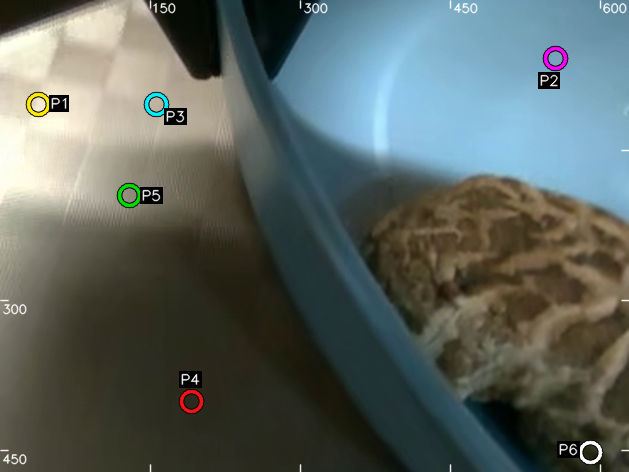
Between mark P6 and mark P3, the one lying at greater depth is mark P3.
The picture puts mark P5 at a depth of 0.10m.
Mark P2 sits 0.14m from the camera.
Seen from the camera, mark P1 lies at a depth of 0.10m.
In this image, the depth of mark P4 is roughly 0.09m.
